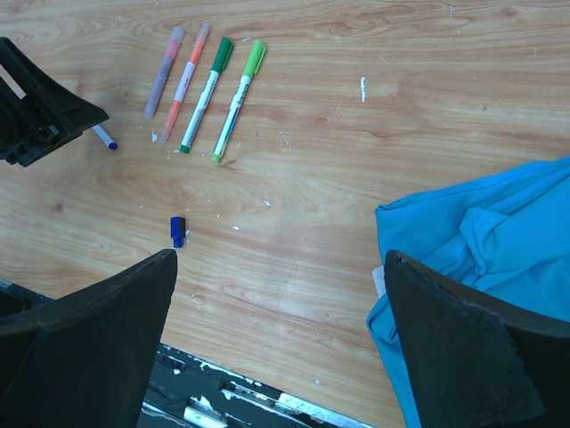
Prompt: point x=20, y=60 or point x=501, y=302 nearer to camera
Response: Point x=501, y=302.

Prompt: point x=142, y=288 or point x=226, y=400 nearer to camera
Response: Point x=142, y=288.

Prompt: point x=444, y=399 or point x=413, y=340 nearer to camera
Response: Point x=444, y=399.

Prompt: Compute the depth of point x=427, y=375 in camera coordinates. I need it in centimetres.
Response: About 10.6 cm.

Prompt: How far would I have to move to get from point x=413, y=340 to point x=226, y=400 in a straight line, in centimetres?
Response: About 27.6 cm.

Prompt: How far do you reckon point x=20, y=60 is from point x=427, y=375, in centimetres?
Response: About 42.1 cm.

